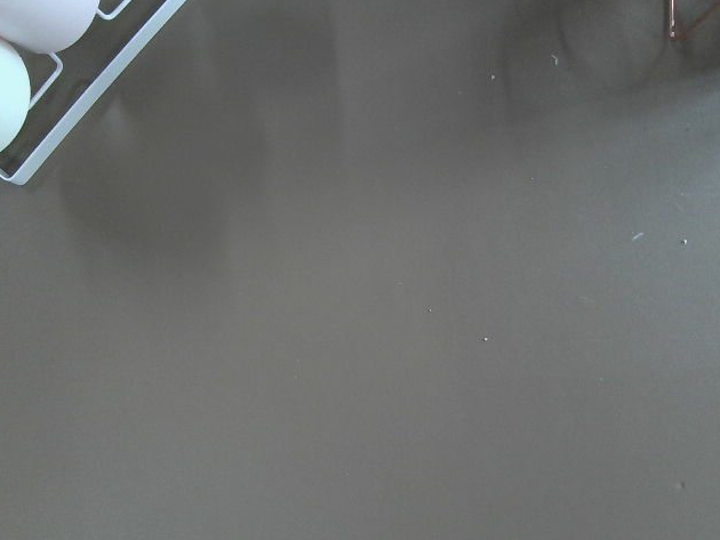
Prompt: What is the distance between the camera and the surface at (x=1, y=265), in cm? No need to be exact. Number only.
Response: 37

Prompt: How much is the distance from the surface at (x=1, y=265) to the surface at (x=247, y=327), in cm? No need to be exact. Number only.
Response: 18

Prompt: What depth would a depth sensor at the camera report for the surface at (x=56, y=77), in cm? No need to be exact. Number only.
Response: 37

